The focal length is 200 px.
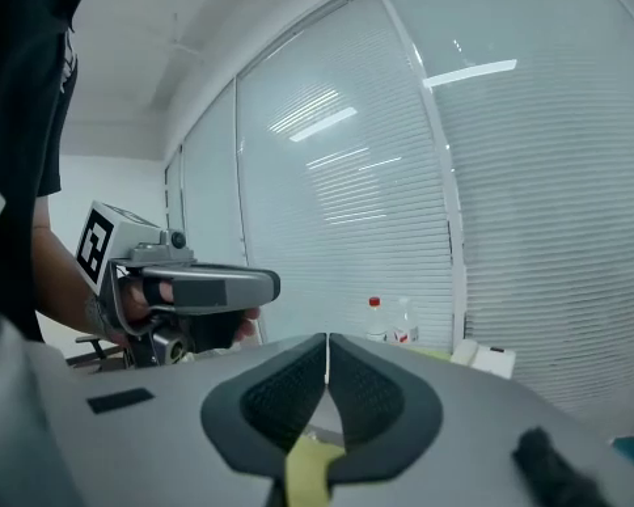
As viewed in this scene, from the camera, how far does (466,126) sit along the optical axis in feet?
1.430

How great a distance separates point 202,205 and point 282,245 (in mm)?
1033

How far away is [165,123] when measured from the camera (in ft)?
7.364

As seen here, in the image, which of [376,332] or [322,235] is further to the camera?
[322,235]

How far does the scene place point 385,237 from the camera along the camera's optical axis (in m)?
0.672

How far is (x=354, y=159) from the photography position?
27.14 inches

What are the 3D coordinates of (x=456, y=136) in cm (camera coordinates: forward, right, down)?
(46.4, 42.9, -35.4)

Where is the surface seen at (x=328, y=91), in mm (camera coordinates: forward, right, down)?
(694, 41, -702)

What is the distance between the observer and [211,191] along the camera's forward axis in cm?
140.1

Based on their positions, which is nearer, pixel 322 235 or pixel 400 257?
pixel 400 257

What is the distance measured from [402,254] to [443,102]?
53.2cm

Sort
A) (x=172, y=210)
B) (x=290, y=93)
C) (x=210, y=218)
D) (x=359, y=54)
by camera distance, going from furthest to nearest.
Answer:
(x=172, y=210), (x=210, y=218), (x=290, y=93), (x=359, y=54)

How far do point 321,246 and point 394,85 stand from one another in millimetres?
701

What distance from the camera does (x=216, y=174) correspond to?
52.11 inches

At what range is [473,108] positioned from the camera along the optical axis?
40.7 cm

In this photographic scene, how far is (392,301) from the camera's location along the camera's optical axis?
69.7cm

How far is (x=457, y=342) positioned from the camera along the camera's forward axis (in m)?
0.550

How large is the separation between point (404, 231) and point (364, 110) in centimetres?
47.9

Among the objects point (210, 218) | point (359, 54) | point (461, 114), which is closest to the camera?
point (461, 114)

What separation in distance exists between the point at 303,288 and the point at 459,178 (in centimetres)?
79.5

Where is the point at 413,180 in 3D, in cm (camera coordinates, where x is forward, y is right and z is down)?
(57.8, 31.6, -23.9)

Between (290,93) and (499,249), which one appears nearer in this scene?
(499,249)

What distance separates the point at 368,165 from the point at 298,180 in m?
0.349
